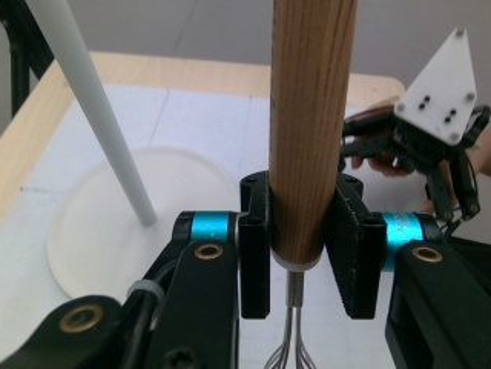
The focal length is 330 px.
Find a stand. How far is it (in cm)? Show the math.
Position in the image: (106, 223)
Endpoints: (55, 277), (202, 157)
Span in pixels = √((202 - 55)² + (277 - 157)²) = 190 px
Physical span ≈ 20.0 cm
Distance from the camera = focal length × physical span / span in pixels = 330 × 20.0 / 190 = 34.7 cm
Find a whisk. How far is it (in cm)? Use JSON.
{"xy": [310, 131], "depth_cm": 7.8}
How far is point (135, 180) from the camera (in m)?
0.30
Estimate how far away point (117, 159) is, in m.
0.27
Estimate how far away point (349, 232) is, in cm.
8.1
